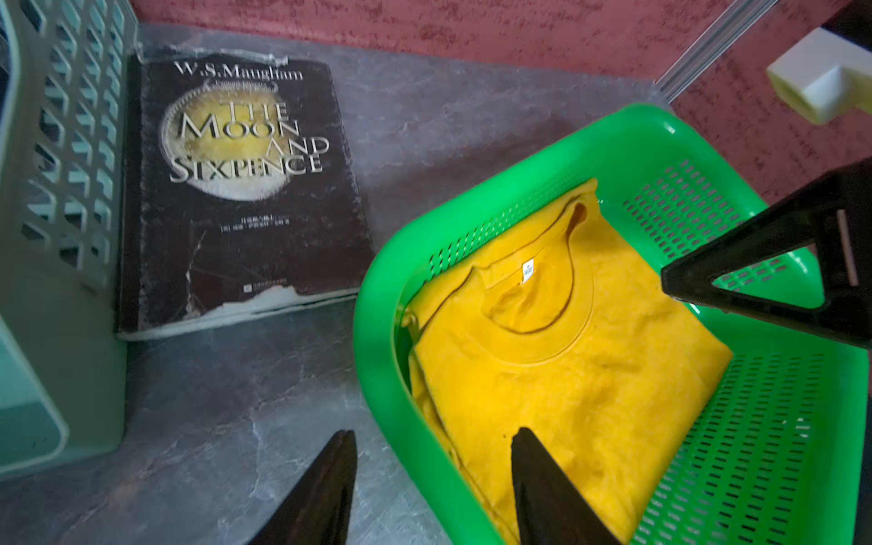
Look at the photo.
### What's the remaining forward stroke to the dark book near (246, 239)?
13 centimetres

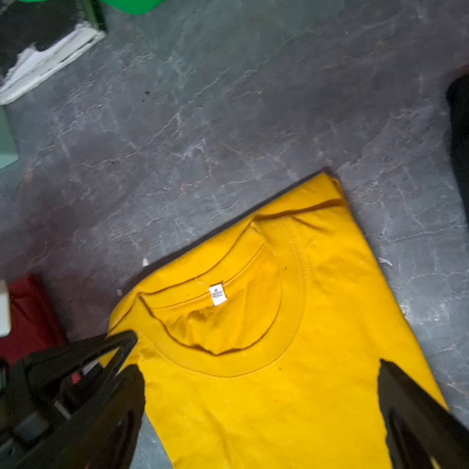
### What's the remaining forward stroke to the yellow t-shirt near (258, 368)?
11 centimetres

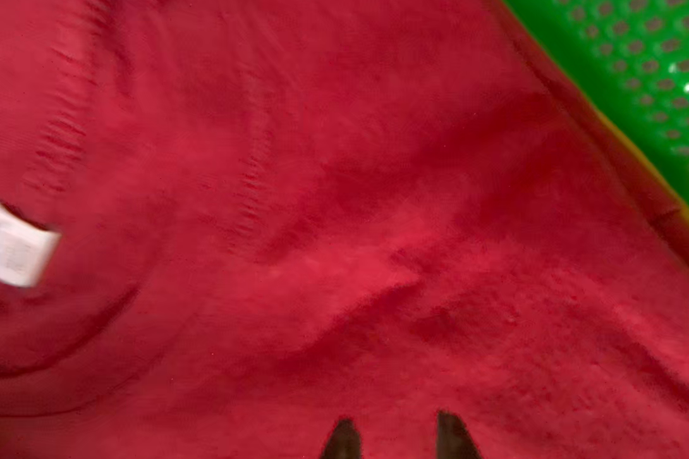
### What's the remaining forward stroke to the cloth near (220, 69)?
7 centimetres

